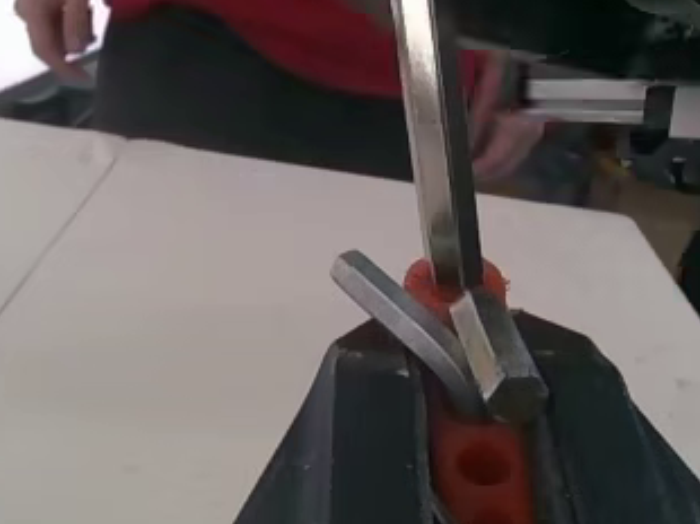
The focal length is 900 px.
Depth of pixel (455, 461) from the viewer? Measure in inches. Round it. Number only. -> 3
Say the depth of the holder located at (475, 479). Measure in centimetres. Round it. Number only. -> 8
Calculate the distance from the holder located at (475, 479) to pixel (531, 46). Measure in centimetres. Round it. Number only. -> 7
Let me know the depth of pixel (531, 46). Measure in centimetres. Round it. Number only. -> 12
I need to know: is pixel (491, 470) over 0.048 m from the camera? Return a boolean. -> true
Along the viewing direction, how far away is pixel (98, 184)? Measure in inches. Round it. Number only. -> 24
